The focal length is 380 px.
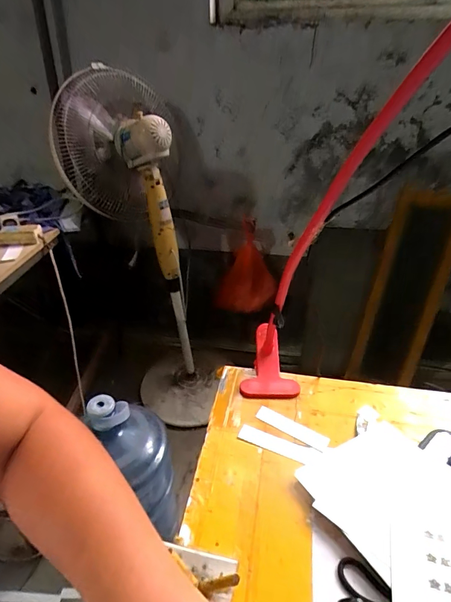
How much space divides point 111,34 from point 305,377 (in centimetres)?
109.8

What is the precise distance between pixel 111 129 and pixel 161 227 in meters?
0.312

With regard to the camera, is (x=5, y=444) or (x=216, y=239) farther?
(x=216, y=239)

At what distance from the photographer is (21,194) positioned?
45.11 inches

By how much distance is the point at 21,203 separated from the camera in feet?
3.568

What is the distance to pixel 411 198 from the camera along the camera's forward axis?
1237 mm

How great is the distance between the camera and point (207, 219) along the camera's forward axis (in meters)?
1.402

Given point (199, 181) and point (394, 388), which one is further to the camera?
point (199, 181)

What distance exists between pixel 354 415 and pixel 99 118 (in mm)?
1074

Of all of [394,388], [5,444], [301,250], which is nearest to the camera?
[5,444]

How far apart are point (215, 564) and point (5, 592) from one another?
0.894 metres

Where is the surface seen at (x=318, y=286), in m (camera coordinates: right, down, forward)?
(0.418, -0.064, 1.689)

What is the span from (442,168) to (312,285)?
0.714m

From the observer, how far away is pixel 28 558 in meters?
0.949

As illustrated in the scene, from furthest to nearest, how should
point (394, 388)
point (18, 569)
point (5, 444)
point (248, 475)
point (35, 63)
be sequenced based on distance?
point (35, 63), point (18, 569), point (394, 388), point (248, 475), point (5, 444)

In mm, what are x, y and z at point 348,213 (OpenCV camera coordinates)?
(414, -293, 1264)

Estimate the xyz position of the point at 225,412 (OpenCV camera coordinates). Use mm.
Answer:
(0, 131, 442)

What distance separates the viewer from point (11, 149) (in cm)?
139.8

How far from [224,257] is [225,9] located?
820 millimetres

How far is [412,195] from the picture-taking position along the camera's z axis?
122.7cm

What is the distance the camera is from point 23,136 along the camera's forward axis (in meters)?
1.367

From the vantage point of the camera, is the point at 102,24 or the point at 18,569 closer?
the point at 18,569

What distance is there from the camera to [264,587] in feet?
0.977
